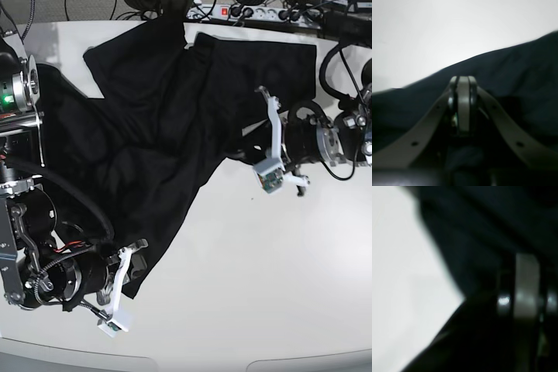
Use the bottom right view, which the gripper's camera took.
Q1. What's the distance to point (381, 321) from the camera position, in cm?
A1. Maybe 19.6 cm.

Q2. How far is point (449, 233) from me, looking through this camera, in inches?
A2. About 7.8 in from the camera.

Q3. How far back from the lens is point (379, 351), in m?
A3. 0.193 m from the camera.

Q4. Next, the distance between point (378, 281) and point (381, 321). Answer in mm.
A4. About 27 mm, straight-line.

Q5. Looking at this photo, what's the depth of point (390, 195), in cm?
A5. About 21.1 cm.

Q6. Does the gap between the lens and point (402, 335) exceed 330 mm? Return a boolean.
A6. False

